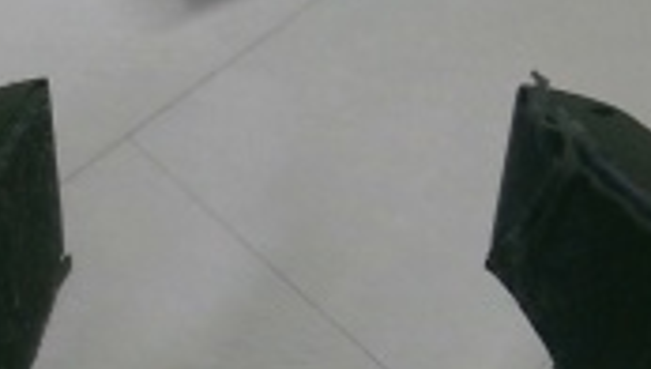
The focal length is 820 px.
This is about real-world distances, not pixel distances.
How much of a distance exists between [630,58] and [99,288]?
13.6 cm

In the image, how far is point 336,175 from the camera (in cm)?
17.5

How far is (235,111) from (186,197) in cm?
2.5

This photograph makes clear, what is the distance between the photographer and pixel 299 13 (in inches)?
7.85

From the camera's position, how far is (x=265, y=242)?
0.16 m

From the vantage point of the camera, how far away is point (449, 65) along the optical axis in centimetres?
19.6

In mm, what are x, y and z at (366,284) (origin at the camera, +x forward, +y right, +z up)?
(162, 8, -20)

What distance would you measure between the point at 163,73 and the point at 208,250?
0.05m

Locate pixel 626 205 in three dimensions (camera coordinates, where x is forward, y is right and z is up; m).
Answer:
(0.088, 0.030, -0.002)

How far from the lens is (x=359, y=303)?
0.524 ft

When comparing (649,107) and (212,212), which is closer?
(212,212)

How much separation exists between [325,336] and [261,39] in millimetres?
75

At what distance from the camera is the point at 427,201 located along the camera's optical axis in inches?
6.88

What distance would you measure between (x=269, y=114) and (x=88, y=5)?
53 millimetres

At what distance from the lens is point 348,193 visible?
0.568 ft

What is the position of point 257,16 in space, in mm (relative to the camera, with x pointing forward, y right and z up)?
(197, -17, 40)

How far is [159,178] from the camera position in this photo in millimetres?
168

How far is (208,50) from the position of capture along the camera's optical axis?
0.19 metres

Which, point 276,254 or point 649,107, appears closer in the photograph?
point 276,254
